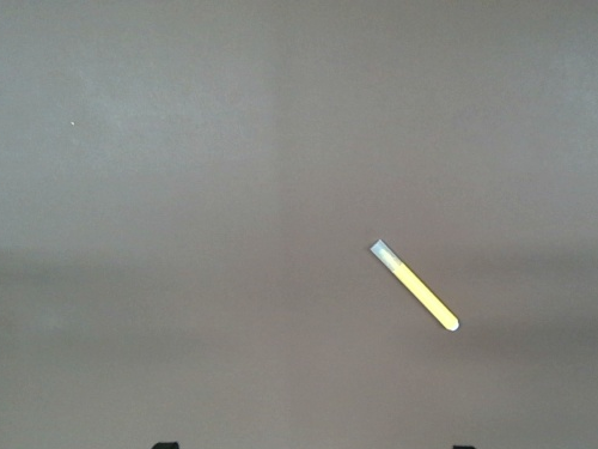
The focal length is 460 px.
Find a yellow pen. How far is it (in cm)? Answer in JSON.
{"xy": [380, 250], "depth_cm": 50.4}
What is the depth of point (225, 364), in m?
0.549
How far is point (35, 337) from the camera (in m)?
0.548
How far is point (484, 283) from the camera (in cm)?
51.3
